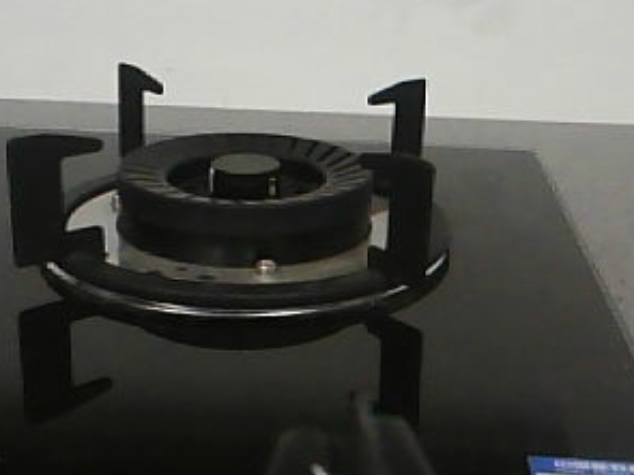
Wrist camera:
Of the two, the spot at (334, 168) and the spot at (564, 121), the farther is the spot at (564, 121).
Comparing the spot at (456, 13) with the spot at (293, 308), the object at greater depth is the spot at (456, 13).
Measured from the camera, the spot at (237, 239) is 40.5 cm away.
The straight-line distance between the spot at (456, 13) and the spot at (237, 239) is 36.1 cm.
As far as I can tell, the spot at (254, 106) is 74.2 cm from the camera.
From the lens, the spot at (443, 41) is about 71.6 cm away.
In the real scene, the spot at (564, 121) and the spot at (334, 168) are separated by 32.0 cm, point to point.
